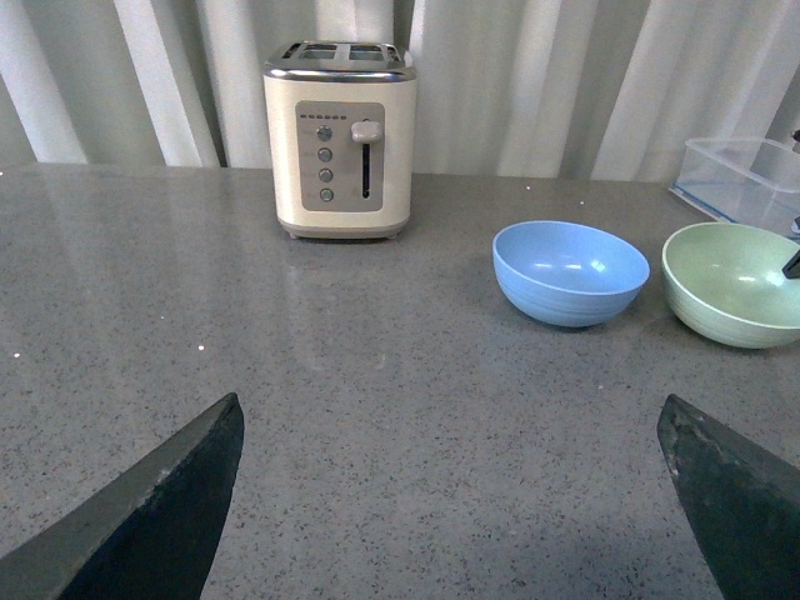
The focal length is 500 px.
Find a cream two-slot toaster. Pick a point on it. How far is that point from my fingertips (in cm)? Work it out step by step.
Where the fingertips would meet: pixel (443, 412), depth ≈ 10.2 cm
Cream two-slot toaster: pixel (340, 96), depth ≈ 46.1 cm
Forward = object depth − fingertip depth = 46.1 − 10.2 = 35.9 cm
Right of the fingertips ≈ -6.4 cm
Down from the fingertips ≈ -21.7 cm
Distance = √(forward² + right² + down²) = √(35.9² + (-6.4)² + (-21.7)²) = 42.4 cm
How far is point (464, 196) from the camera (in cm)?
70.2
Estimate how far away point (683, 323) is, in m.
0.454
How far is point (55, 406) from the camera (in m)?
0.337
